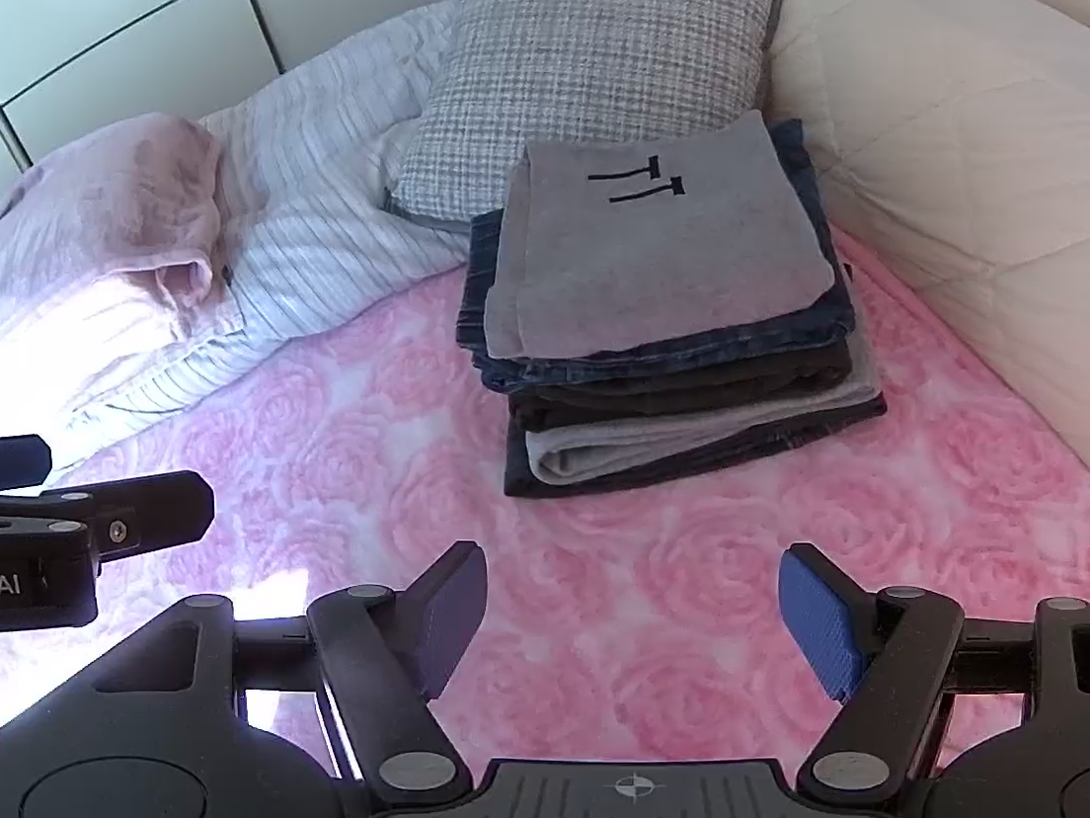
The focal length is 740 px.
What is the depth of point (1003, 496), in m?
0.513
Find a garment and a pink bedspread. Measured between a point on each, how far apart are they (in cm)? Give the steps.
Garment: pixel (741, 381), depth ≈ 55.7 cm
Pink bedspread: pixel (632, 636), depth ≈ 50.7 cm
Offset in the image plane ≈ 20.0 cm
Depth offset = 55.7 - 50.7 = 5.0 cm
Straight-line distance = √(offset in the image plane² + depth offset²) = √(20.0² + 5.0²) = 20.6 cm
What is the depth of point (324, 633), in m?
0.080
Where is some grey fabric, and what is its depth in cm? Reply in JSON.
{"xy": [572, 42], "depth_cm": 74.9}
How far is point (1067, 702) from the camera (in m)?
0.061
